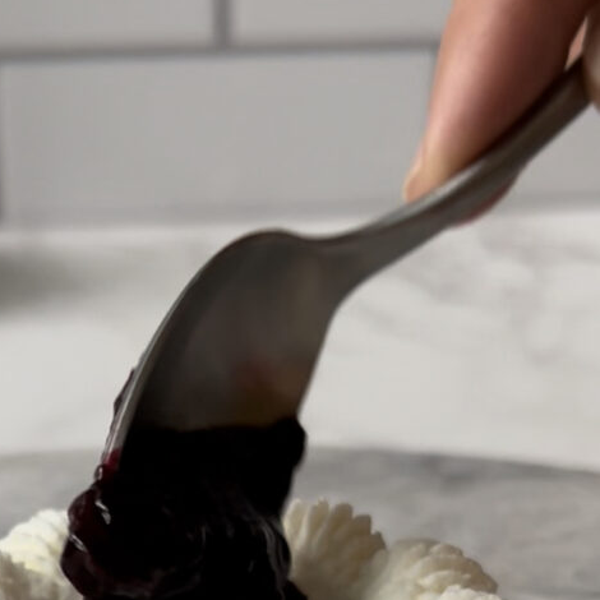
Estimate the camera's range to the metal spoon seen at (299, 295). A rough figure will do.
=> 38 centimetres
